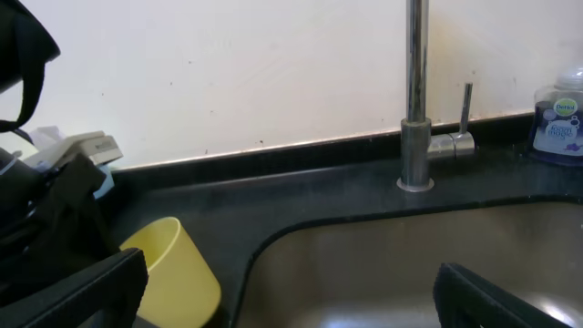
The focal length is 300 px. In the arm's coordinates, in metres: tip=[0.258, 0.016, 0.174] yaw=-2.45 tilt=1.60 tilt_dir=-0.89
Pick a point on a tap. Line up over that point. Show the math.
Tap: at (416, 101)
Where the gripper would land: below the image
Offset right in the image ≈ 0.140 m
Offset up in the image ≈ 0.284 m
Image right, in the arm's axes = (cos(yaw), sin(yaw)) = (cos(-2.45), sin(-2.45)) = (-0.770, -0.638)
Image up, in the arm's axes = (-sin(yaw), cos(yaw)) = (0.638, -0.770)
Move = offset right · image right + offset up · image up = 0.140 · (-0.770, -0.638) + 0.284 · (0.638, -0.770) = (0.073, -0.308) m
Target = tip + move = (0.258, 0.016) + (0.073, -0.308) = (0.331, -0.292) m
Distance to move = √(0.073² + (-0.308)²) = 0.317 m
Lined up before moving (within 0.02 m)? 0.317 ≥ 0.02, so no
